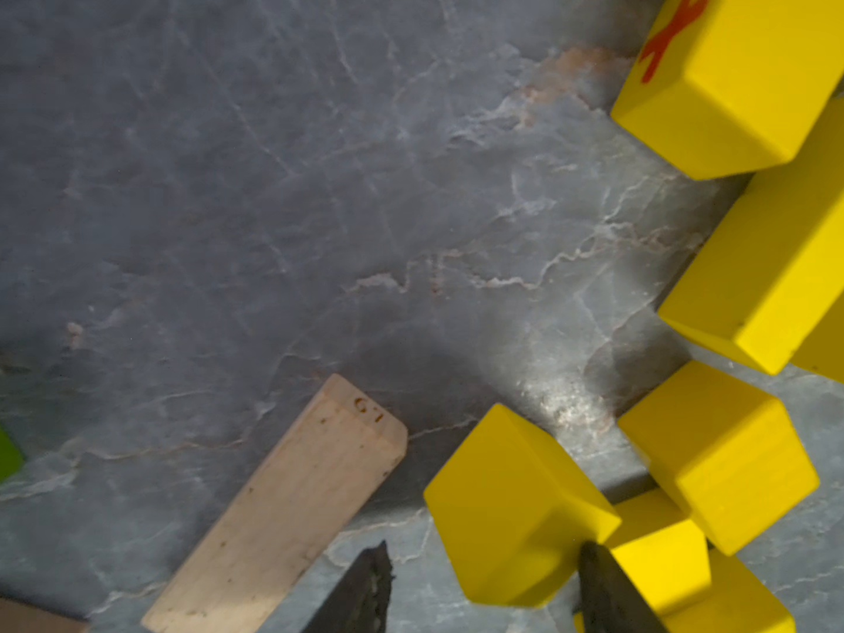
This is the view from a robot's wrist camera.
What two moves in the plane perpendicular to the gripper's axis would put the TCP in line with the yellow cube near (515, 511), in mm? Number only. Positive means right and up.
=> [+9, +21]
